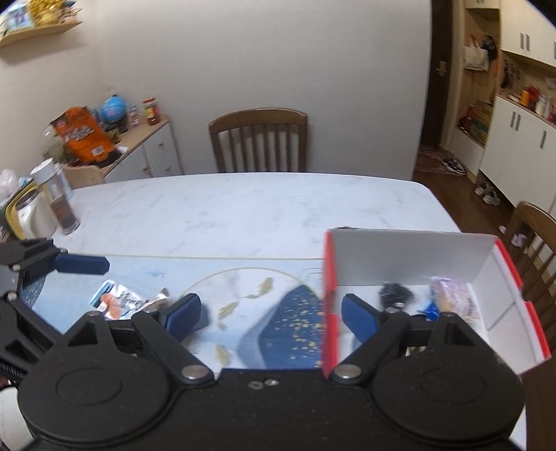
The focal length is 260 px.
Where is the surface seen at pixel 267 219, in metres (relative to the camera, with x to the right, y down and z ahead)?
(-0.011, -0.036, 0.515)

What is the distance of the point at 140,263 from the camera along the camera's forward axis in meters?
0.440

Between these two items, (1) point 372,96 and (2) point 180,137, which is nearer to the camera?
(1) point 372,96

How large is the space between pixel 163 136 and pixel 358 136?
3.134ft

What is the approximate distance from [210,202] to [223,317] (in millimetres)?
302

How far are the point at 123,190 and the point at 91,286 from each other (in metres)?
0.358

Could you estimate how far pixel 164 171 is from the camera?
1149mm

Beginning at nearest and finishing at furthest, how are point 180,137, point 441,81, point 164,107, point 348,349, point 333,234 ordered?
1. point 348,349
2. point 333,234
3. point 164,107
4. point 180,137
5. point 441,81

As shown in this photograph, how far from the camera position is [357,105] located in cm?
106.1

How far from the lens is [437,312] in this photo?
0.306 meters

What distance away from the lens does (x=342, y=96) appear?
104.0cm

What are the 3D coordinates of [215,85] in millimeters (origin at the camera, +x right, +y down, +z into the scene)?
(-269, -709, 1040)

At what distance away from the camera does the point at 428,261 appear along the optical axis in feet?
1.083

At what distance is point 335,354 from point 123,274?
15.69 inches

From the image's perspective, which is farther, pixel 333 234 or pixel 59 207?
pixel 59 207

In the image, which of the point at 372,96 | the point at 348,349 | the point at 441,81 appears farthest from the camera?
the point at 441,81

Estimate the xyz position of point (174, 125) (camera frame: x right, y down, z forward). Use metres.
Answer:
(-0.510, -0.578, 1.182)

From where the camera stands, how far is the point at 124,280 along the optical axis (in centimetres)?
41.1

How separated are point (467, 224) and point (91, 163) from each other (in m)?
2.331

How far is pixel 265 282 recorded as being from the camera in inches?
15.66

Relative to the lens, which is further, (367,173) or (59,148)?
(367,173)

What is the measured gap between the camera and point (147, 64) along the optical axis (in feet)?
3.100

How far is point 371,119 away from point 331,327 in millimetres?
1173
